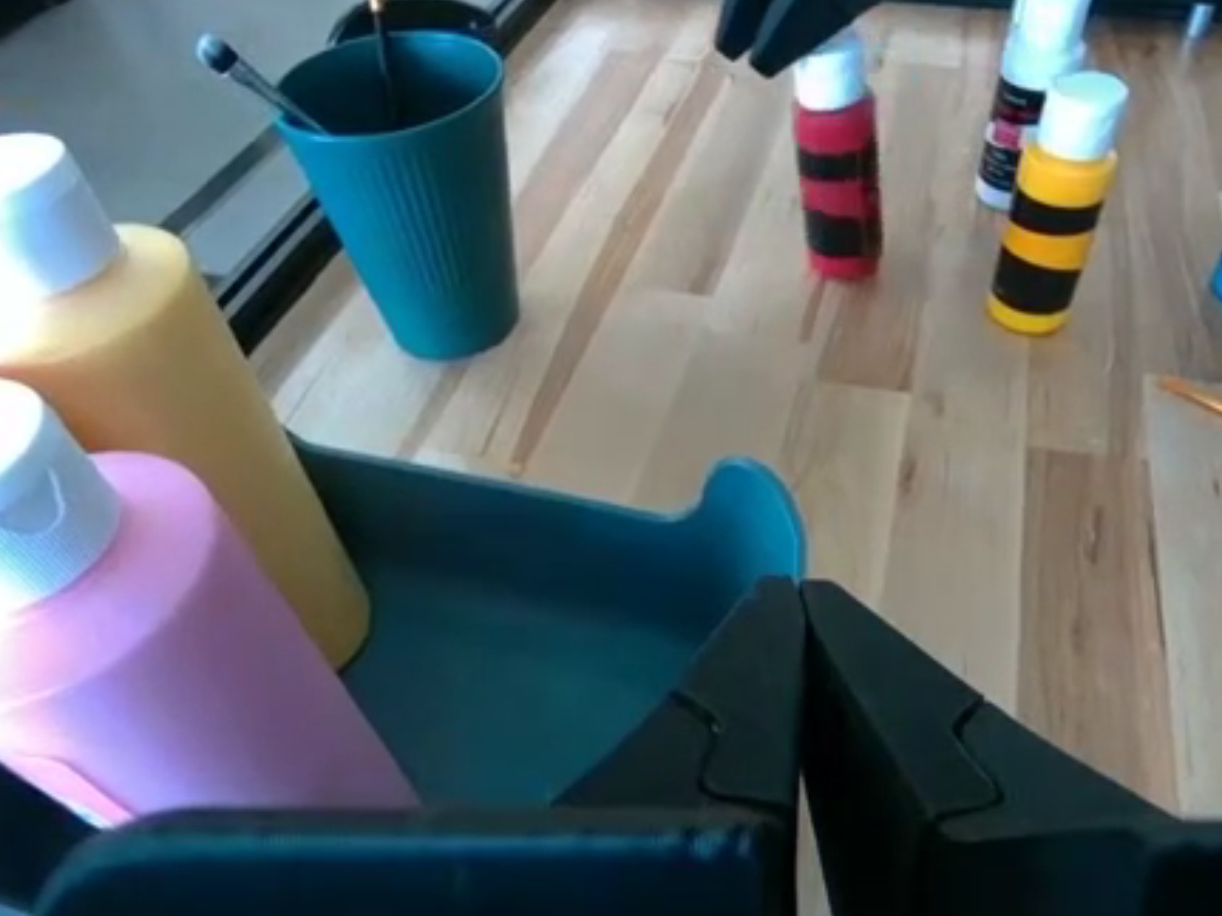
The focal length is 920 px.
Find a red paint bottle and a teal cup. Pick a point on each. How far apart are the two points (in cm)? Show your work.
Red paint bottle: pixel (837, 188), depth ≈ 37.2 cm
Teal cup: pixel (412, 188), depth ≈ 31.3 cm
Difference across the image ≈ 15.4 cm
Depth difference = 37.2 - 31.3 = 5.9 cm
Total distance = √(difference across the image² + depth difference²) = √(15.4² + 5.9²) = 16.5 cm
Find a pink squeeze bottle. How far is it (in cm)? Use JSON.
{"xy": [114, 599], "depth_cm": 13.7}
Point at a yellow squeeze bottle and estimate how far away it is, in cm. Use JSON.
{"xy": [157, 387], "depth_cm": 19.2}
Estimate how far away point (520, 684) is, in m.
0.277
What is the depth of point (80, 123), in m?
2.412
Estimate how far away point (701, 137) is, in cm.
49.7
